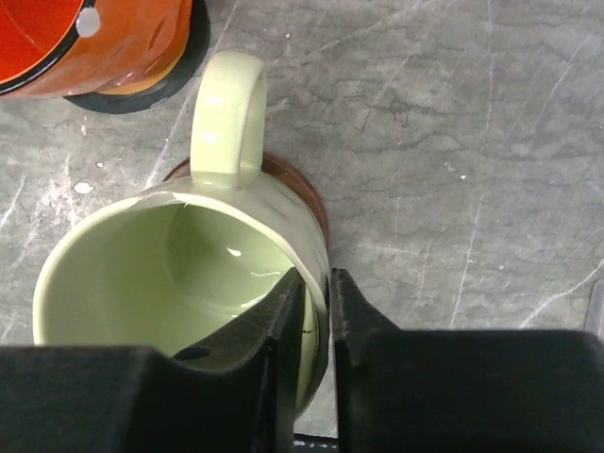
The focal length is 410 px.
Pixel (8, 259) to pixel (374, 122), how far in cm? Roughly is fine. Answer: 20 centimeters.
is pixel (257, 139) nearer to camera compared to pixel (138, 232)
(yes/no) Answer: Yes.
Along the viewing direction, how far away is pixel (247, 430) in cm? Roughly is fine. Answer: 6 centimeters.
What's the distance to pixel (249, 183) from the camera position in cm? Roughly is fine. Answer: 13 centimeters.
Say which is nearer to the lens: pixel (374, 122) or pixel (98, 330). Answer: Pixel (98, 330).
